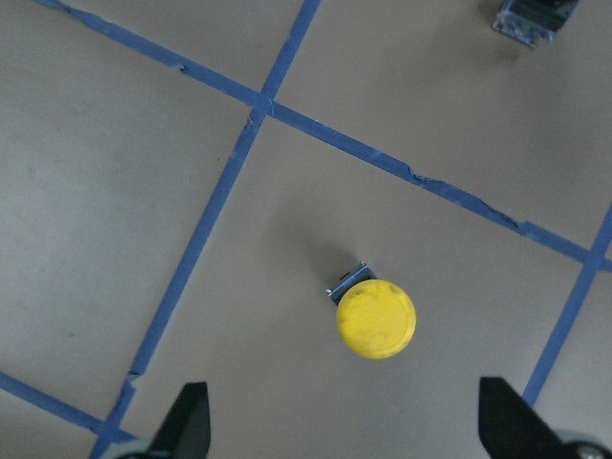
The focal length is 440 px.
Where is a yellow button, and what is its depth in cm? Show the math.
Position in the image: (377, 315)
Edges: (376, 279), (376, 358)
Size in pixels = 358 - 279 = 79 px
True size ≈ 3.8 cm
Distance = focal length * true size / size in pixels = 440 * 3.8 / 79 = 21.2 cm
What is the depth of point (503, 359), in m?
0.29
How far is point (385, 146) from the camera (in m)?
0.29
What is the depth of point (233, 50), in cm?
28.9
